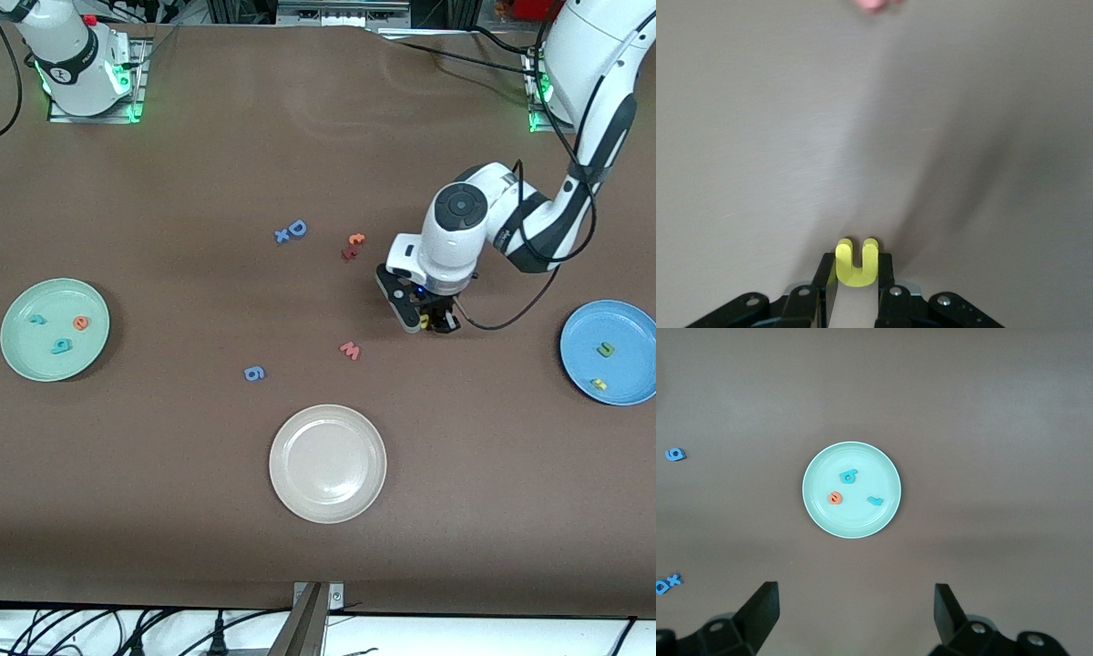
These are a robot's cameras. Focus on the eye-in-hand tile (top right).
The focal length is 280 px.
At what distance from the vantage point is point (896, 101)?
0.157 metres

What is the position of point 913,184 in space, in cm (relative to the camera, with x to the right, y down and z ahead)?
(2.2, 1.2, 15.9)

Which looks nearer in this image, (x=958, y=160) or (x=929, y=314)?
(x=929, y=314)

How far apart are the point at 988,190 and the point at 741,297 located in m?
0.130

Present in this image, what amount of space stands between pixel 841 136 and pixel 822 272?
0.073 m

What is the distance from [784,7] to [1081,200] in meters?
0.196

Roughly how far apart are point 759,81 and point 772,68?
11 millimetres

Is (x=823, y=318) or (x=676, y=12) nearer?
(x=823, y=318)

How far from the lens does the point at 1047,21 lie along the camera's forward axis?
146 millimetres

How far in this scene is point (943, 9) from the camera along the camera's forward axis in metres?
0.150

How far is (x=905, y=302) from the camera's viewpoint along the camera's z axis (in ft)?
0.358

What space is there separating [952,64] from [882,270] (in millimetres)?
114

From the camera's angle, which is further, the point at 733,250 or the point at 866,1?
the point at 733,250

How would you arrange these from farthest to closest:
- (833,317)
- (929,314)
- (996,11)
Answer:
(833,317), (996,11), (929,314)

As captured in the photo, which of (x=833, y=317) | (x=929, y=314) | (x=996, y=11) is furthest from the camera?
(x=833, y=317)

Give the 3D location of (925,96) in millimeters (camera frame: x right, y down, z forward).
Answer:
(28, -37, 155)

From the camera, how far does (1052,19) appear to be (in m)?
0.146

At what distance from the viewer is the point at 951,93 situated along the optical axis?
154 mm

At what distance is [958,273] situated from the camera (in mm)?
161

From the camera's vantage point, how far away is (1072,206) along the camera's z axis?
152mm

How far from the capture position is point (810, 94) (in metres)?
0.161

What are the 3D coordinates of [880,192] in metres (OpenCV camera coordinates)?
(0.003, 0.016, 0.161)

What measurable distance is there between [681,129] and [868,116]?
0.377 feet
